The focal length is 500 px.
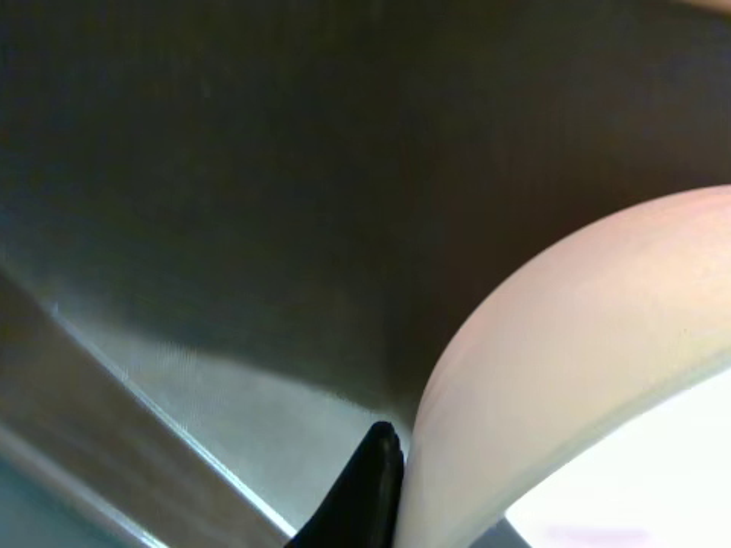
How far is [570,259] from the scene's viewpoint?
75mm

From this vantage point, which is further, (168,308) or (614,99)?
(168,308)

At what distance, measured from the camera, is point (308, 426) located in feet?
0.344

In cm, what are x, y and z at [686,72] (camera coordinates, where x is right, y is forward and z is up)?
(4.6, 6.7, 2.9)

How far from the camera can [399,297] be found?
0.289 feet

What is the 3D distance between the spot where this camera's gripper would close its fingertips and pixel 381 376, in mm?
14

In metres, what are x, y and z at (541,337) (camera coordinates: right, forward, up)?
(0.024, 0.066, -0.009)

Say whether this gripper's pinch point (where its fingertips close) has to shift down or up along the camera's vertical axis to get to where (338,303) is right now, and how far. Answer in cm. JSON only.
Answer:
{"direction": "up", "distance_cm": 2.9}

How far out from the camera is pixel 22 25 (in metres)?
0.068

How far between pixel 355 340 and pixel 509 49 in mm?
55

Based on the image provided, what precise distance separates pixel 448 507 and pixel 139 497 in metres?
0.074

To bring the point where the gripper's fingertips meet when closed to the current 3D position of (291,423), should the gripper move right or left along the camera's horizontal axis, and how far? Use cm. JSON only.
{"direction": "left", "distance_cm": 2.2}

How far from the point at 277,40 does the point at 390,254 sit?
36mm

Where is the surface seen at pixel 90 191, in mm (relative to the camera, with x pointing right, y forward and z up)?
(-42, 80, 13)

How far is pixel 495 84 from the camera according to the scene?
0.227 ft

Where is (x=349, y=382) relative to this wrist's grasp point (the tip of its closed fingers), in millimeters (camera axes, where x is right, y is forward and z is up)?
(-9, 3, 12)

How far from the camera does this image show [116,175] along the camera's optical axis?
7.8 centimetres

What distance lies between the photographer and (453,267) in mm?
84

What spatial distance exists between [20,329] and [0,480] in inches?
1.15

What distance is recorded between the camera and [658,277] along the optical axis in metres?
0.059

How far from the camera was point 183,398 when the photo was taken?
102mm

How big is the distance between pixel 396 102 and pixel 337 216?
0.020 metres

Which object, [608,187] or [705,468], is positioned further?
[705,468]

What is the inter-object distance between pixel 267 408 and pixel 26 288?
4.8 centimetres
